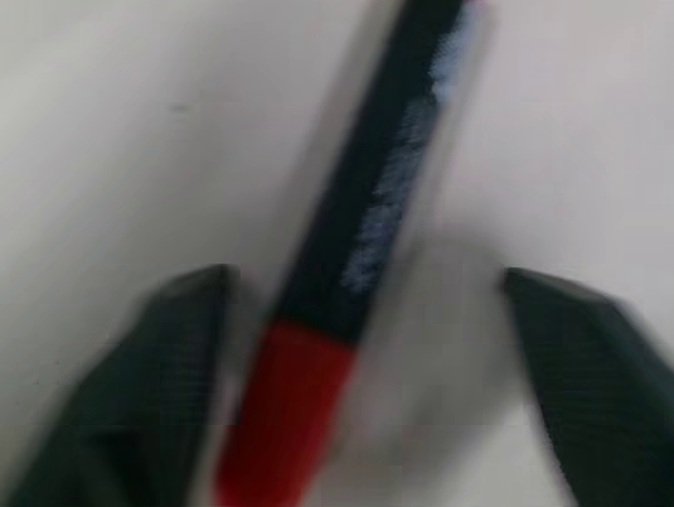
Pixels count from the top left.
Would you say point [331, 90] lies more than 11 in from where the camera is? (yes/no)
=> No.
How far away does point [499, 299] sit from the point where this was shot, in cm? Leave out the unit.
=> 9.9
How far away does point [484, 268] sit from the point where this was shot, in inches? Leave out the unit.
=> 4.0
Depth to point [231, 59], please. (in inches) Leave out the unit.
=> 4.5
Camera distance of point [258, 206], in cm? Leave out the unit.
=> 10.4
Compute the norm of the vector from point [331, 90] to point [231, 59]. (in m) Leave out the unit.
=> 0.025
